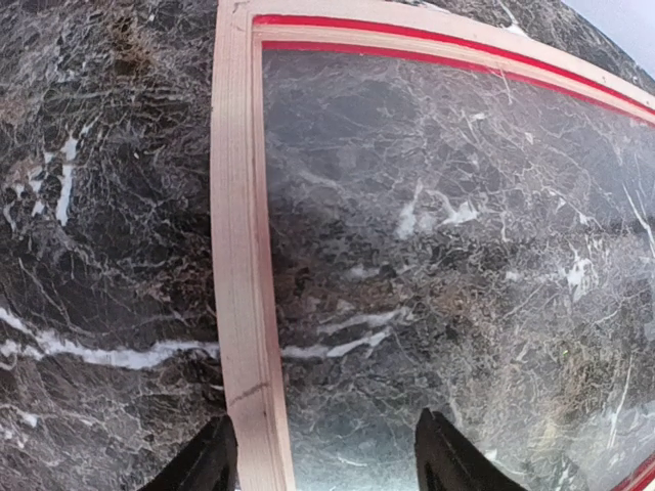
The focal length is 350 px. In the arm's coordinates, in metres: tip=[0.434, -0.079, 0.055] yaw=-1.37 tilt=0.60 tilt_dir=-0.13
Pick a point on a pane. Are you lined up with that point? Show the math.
Pane: at (463, 220)
Spot straight below the gripper: (305, 397)
Gap right in the image ≈ 0.074 m
Gap up in the image ≈ 0.073 m
Image right, in the arm's axes = (cos(yaw), sin(yaw)) = (cos(-1.37), sin(-1.37)) = (0.199, -0.980)
Image up, in the arm's axes = (-sin(yaw), cos(yaw)) = (0.980, 0.199)
Move = gap right × image right + gap up × image up = 0.074 × (0.199, -0.980) + 0.073 × (0.980, 0.199) = (0.086, -0.058) m
New position = tip + move = (0.434, -0.079) + (0.086, -0.058) = (0.520, -0.137) m
Length of the move = √(0.086² + (-0.058)²) = 0.104 m
Lined up (within 0.02 m)? 0.104 ≥ 0.02, so no
